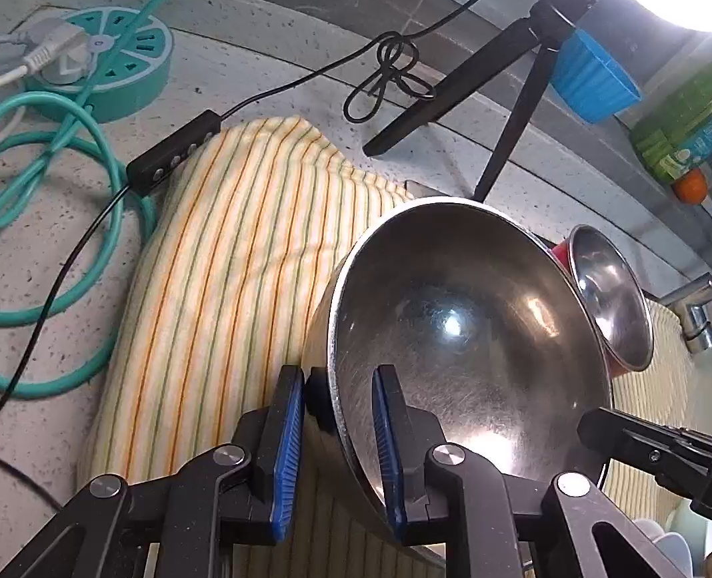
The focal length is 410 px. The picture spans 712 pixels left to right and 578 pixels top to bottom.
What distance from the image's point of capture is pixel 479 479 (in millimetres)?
72

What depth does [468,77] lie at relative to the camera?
248mm

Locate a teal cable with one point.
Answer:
(17, 316)

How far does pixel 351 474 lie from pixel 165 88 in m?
0.287

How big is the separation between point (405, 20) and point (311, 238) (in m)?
0.227

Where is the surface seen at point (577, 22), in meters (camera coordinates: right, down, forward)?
(0.150, -0.174, 0.199)

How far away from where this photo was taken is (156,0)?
17.7 cm

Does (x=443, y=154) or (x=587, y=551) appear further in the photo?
(x=443, y=154)

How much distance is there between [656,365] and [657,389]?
0.097ft

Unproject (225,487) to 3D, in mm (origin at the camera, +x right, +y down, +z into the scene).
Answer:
(-26, 41, 74)

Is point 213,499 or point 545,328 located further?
point 545,328

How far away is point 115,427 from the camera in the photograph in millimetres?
135

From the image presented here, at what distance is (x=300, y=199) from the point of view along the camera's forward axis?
22.5 centimetres

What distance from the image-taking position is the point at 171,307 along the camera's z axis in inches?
6.43

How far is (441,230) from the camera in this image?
0.550ft

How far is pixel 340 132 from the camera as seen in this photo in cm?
31.1

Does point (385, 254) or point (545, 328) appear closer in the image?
point (385, 254)

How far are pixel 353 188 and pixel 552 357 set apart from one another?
0.154 meters
